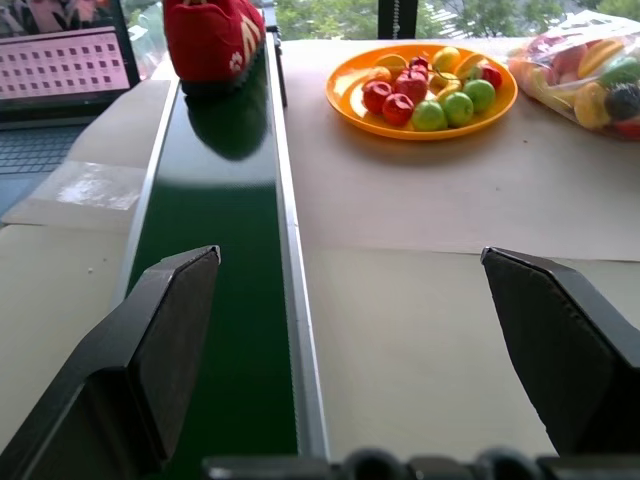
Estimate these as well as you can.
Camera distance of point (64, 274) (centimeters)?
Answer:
~28.4 centimeters
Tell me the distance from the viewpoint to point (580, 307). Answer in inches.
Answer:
~2.7 inches
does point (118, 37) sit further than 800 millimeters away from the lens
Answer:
no
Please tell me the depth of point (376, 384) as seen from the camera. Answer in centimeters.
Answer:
~20.8 centimeters
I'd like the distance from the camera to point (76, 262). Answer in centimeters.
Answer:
~29.3 centimeters
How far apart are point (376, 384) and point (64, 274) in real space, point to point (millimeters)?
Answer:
~236 millimeters
